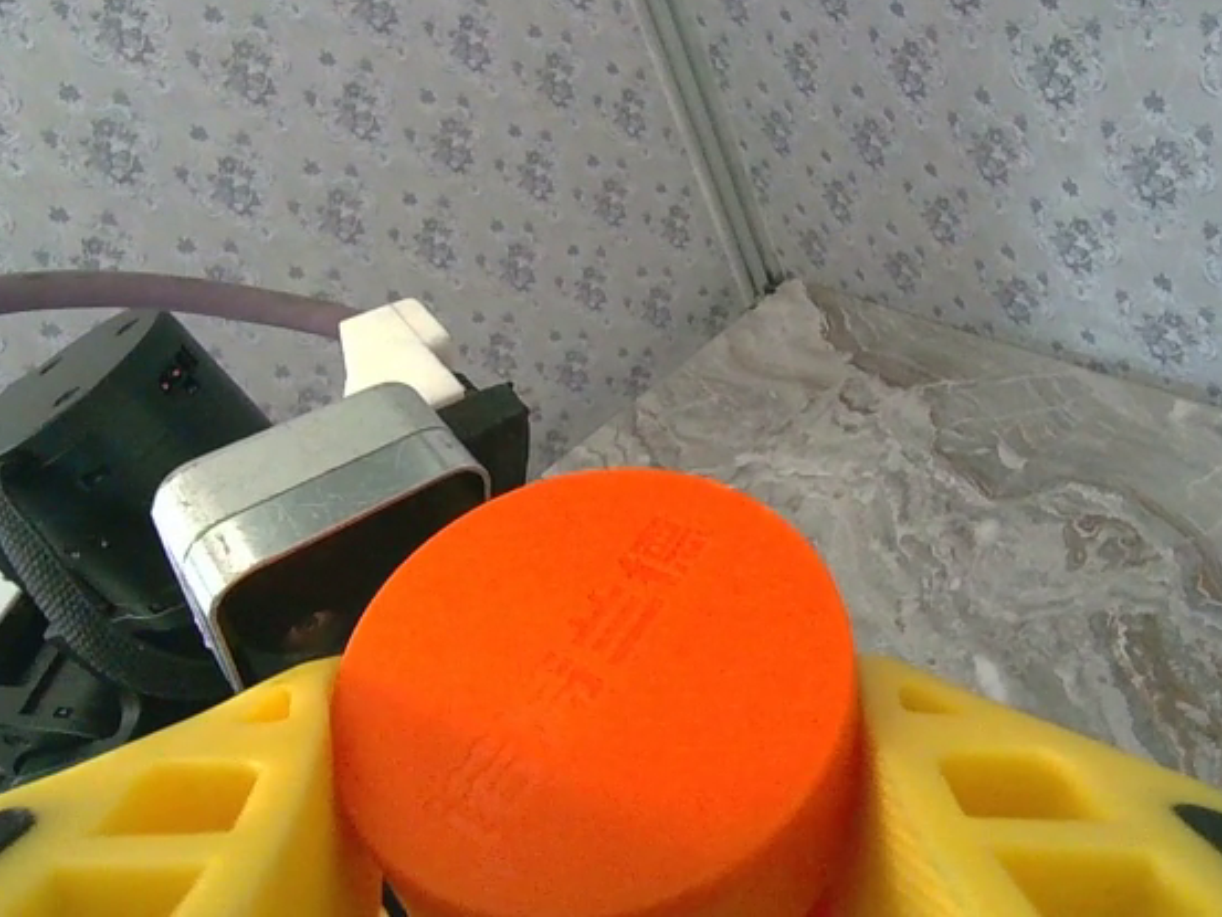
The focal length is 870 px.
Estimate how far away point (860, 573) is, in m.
0.592
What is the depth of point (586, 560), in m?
0.087
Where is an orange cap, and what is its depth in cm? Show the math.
Position in the image: (595, 697)
Opposite edges: (334, 693), (856, 693)
Size in pixels = 856 - 334 = 522 px
True size ≈ 4.7 cm
Depth = focal length × true size / size in pixels = 870 × 4.7 / 522 = 7.8 cm
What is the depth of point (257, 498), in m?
0.145
